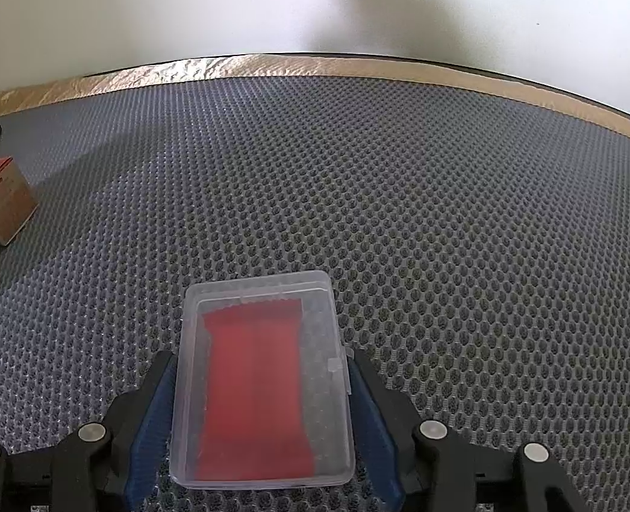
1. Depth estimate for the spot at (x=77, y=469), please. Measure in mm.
54
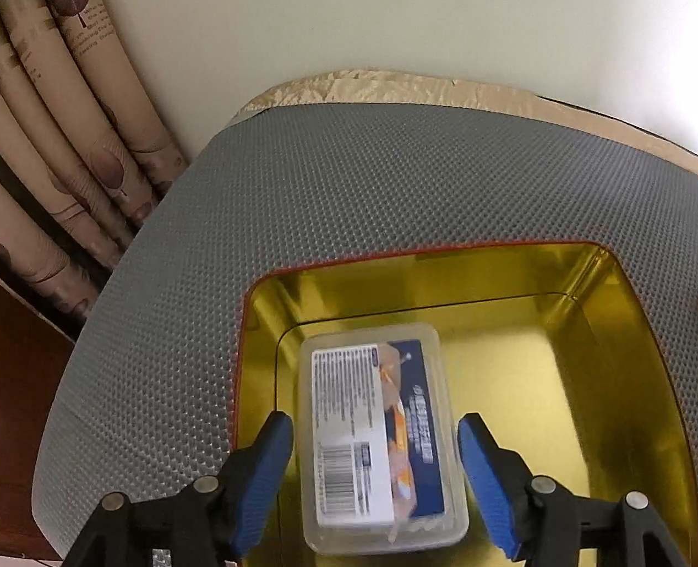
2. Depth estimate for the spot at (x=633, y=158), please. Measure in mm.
242
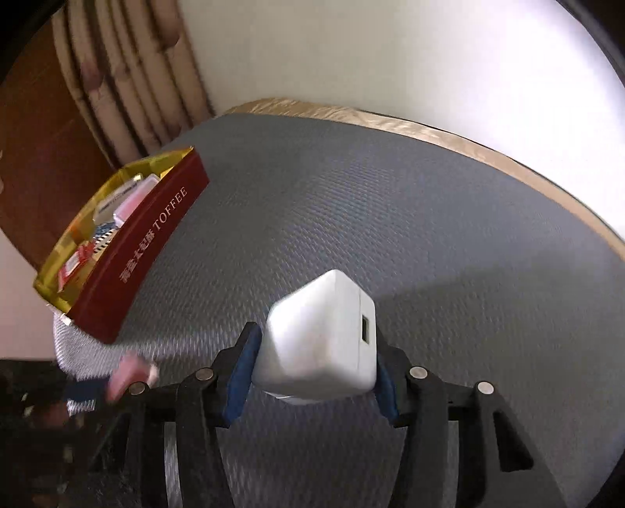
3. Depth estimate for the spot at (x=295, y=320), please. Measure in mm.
94
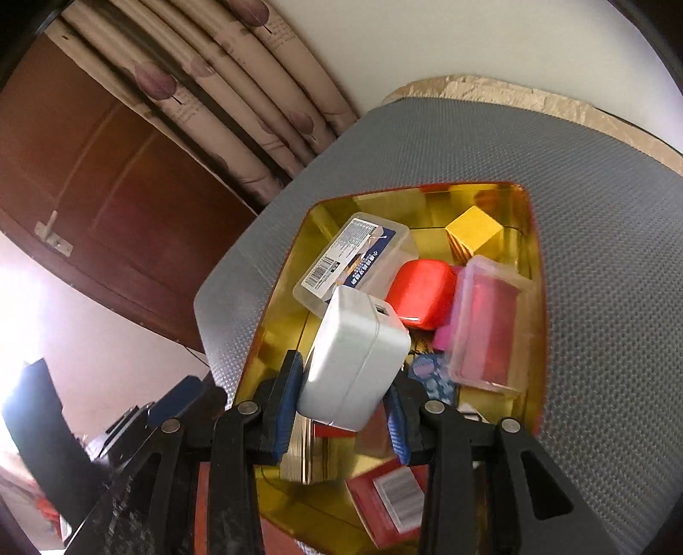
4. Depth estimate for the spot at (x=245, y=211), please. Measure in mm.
653
